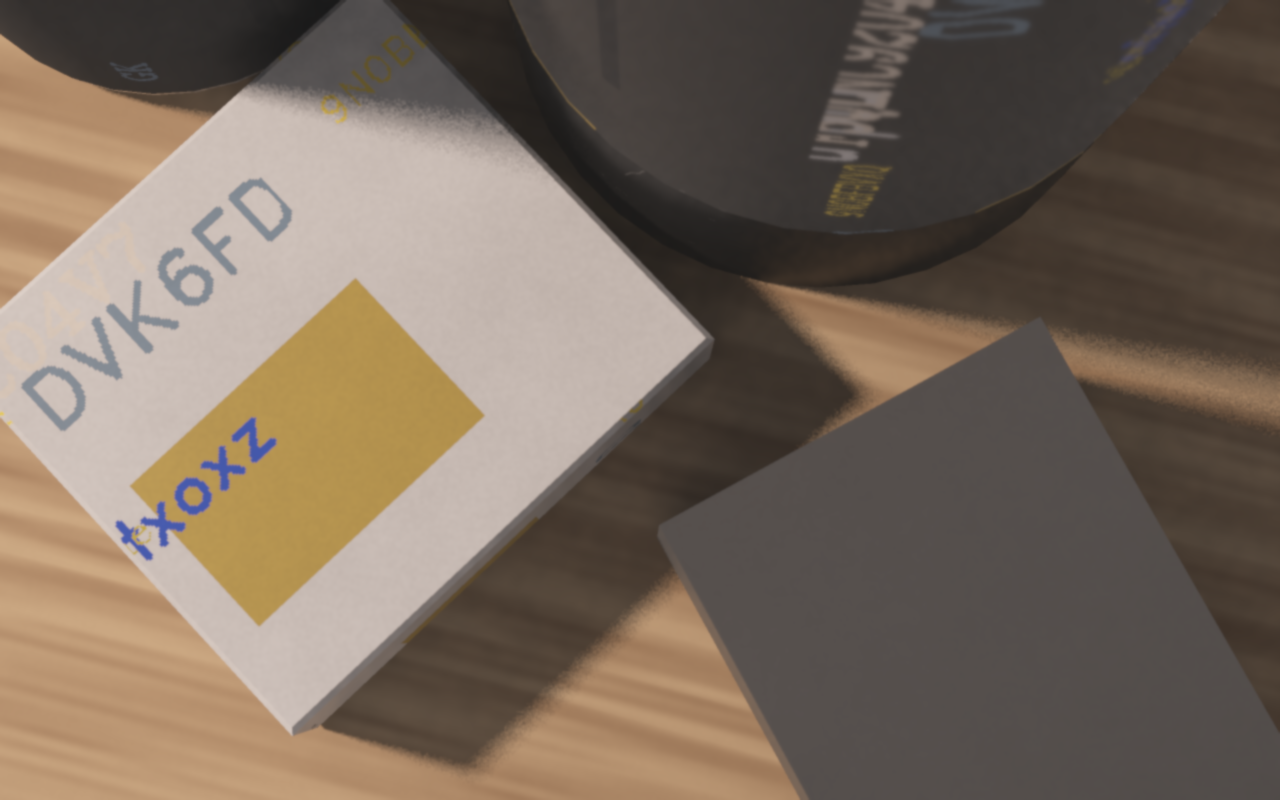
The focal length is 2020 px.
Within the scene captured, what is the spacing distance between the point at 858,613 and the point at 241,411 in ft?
0.272

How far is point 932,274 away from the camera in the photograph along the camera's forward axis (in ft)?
0.928

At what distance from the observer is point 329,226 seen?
262mm

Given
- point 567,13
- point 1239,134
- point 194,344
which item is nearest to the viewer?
point 567,13

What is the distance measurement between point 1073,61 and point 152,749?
164 millimetres

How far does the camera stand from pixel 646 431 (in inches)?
11.04

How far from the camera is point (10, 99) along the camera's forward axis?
286 mm

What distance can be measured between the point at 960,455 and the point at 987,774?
1.49 inches

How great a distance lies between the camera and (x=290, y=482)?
10.17 inches

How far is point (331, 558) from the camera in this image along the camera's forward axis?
0.844 feet

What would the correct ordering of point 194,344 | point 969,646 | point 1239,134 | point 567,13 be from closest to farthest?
point 567,13, point 969,646, point 194,344, point 1239,134

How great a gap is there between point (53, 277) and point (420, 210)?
4.8 centimetres

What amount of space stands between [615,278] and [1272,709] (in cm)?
10.8

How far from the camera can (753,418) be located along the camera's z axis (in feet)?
0.921

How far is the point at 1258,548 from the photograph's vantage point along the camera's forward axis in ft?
0.914

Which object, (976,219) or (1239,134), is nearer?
(976,219)

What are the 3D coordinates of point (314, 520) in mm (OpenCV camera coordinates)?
(-42, 15, 258)

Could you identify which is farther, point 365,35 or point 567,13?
point 365,35

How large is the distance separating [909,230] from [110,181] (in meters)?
0.115

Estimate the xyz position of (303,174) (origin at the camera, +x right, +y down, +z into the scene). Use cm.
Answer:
(-4.4, -2.9, 26.3)

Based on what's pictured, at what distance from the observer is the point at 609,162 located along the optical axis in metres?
0.255

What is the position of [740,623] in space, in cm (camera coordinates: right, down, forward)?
(1.2, 2.7, 24.0)

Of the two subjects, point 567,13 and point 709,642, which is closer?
point 567,13
